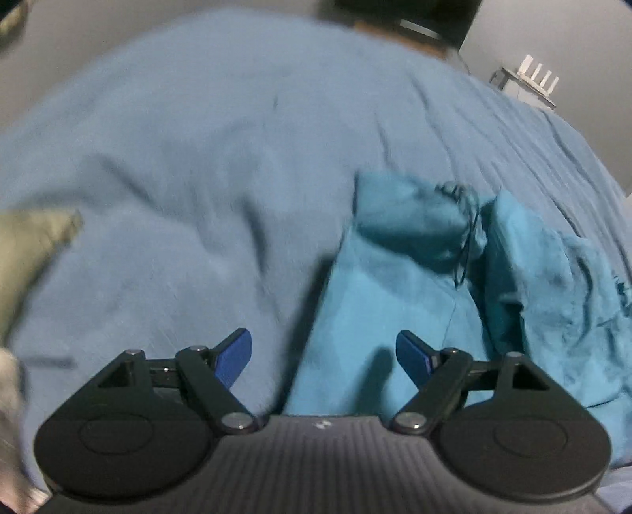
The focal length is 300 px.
Prompt: What is the distance between the camera and the spot at pixel [190, 117]?
Response: Looks like 0.319 meters.

Prompt: What is the distance between the camera and the router at [532, 80]?
Response: Looks like 1.223 meters.

Prompt: What is the distance between the camera and the teal garment at [415, 285]?
Response: Looks like 0.265 meters.

Prompt: What is the distance between the camera and the blue bedspread at [198, 178]?
Response: Looks like 0.267 meters.

